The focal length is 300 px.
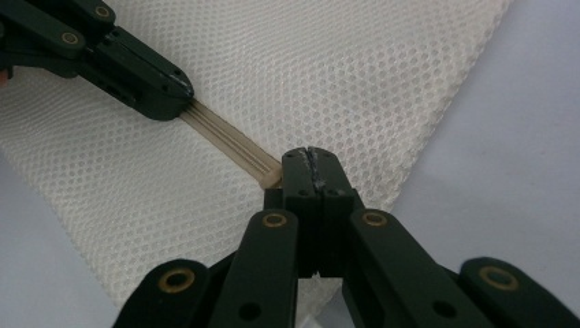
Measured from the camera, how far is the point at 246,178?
11.9cm

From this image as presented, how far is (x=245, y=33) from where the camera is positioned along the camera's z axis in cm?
15.3

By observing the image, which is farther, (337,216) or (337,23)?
(337,23)

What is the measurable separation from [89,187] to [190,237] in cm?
6.3

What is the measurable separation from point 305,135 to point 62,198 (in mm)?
117

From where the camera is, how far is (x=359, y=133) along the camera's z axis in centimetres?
10.5

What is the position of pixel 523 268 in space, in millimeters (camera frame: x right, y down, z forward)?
(79, 35, 99)

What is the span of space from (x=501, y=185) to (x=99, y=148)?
17.8 centimetres

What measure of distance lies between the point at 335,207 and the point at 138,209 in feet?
0.299

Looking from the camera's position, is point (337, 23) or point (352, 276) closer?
point (352, 276)

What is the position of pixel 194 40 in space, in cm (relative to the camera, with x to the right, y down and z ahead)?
(-4.9, -6.5, 15.5)

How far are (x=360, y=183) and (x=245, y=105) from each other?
6.1 cm

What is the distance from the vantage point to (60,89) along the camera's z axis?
0.541ft

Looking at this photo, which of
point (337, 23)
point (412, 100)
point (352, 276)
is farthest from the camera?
point (337, 23)

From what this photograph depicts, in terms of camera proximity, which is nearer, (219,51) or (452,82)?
(452,82)

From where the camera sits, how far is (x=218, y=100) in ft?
0.467

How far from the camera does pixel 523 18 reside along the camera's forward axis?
4.93 inches

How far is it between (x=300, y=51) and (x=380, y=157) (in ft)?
0.203

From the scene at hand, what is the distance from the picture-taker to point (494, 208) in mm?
107

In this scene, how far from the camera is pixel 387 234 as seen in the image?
0.067 m

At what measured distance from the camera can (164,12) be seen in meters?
0.166

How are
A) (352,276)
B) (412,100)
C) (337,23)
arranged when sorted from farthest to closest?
1. (337,23)
2. (412,100)
3. (352,276)

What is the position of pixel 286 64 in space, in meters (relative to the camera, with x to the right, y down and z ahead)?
(-0.001, -0.043, 0.129)
